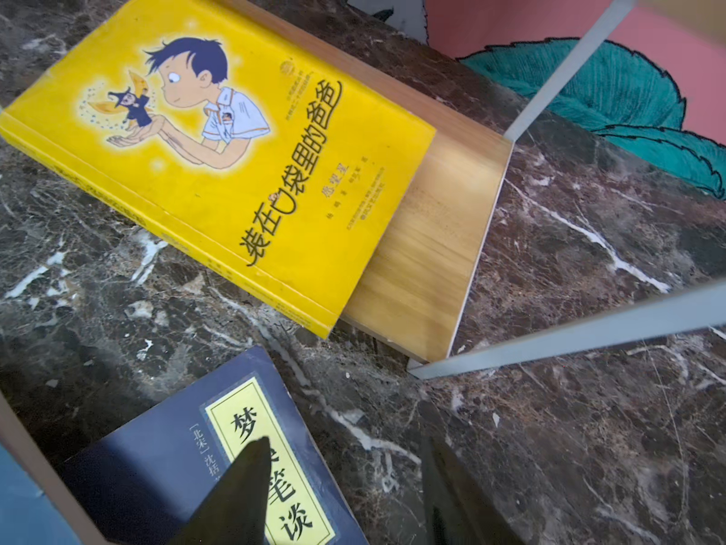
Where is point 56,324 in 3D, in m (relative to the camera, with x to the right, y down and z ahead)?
(-0.194, 0.031, 0.180)

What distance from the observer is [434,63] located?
34.9 cm

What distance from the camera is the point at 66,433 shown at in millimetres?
162

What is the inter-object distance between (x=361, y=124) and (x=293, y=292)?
0.362ft

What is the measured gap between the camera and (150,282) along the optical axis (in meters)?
0.201

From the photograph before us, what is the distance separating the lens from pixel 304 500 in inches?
6.36

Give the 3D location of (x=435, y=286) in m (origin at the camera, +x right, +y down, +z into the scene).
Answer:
(0.047, 0.009, 0.205)

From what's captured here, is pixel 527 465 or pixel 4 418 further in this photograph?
pixel 527 465

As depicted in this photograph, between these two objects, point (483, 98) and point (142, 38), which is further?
point (483, 98)

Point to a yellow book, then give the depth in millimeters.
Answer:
(214, 156), 171 millimeters

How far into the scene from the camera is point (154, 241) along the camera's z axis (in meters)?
0.212

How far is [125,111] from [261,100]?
76mm

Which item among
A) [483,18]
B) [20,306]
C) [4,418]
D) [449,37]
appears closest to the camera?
[4,418]

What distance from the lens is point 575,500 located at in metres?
0.213

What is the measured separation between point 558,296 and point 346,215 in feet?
0.679

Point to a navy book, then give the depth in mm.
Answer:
(176, 453), 153 mm

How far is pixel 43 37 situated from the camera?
254 mm

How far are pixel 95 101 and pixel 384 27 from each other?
1.000 feet

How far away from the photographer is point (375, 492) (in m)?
0.186
